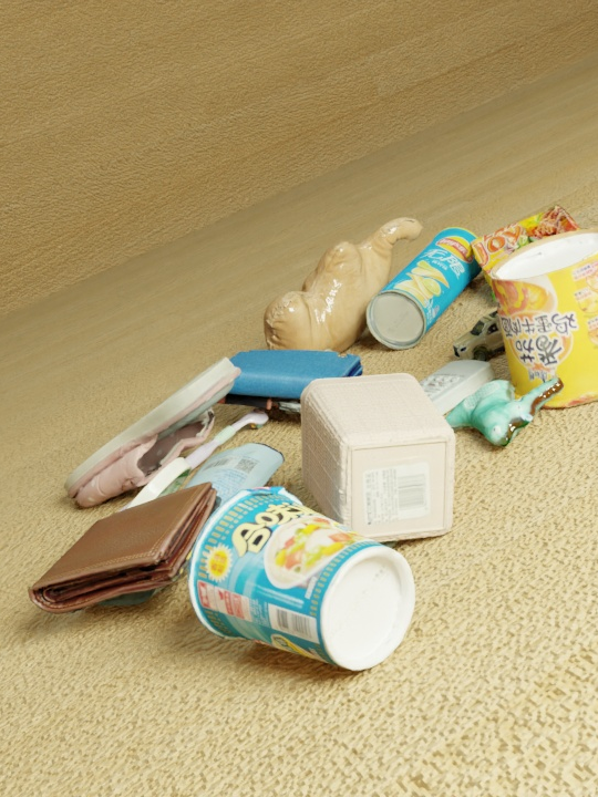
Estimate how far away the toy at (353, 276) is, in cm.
114.0
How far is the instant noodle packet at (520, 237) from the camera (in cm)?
114.1
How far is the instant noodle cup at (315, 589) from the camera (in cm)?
59.6
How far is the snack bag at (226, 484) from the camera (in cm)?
81.4
